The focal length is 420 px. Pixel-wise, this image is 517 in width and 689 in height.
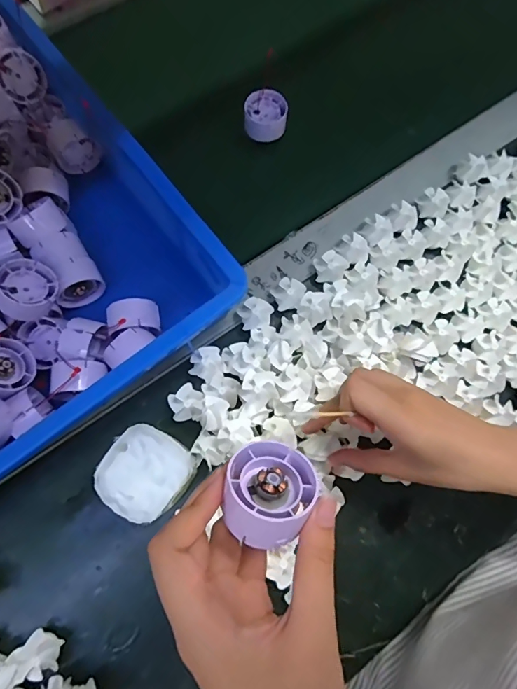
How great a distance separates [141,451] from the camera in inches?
13.08

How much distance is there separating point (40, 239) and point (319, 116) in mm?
1122

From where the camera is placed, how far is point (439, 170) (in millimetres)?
480

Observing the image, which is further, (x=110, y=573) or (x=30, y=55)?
(x=30, y=55)

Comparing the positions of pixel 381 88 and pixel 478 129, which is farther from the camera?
pixel 381 88

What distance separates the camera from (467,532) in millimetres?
382

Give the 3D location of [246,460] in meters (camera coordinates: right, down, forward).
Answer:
(-0.006, 0.061, 0.222)

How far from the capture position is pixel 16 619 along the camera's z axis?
1.161 ft

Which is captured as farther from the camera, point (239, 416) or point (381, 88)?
point (381, 88)

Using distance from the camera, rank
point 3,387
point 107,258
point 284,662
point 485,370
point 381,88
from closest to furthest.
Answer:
point 284,662 → point 3,387 → point 485,370 → point 107,258 → point 381,88

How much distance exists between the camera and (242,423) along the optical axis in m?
0.36

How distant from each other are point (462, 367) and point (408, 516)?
146 millimetres

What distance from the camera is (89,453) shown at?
0.39 m

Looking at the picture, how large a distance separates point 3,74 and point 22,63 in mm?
23

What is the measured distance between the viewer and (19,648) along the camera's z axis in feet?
1.10

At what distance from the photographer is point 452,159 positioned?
1.593 ft

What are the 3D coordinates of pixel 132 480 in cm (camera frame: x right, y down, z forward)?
(-9.7, 10.4, 32.3)

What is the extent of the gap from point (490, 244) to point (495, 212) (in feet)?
0.13

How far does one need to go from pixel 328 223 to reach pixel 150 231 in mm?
191

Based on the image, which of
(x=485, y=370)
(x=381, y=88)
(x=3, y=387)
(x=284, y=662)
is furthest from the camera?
(x=381, y=88)

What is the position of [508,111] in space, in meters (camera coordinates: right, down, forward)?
(0.297, -0.277, 0.502)

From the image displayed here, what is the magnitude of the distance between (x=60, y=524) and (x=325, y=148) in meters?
1.31

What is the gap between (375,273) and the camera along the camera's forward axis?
1.390ft
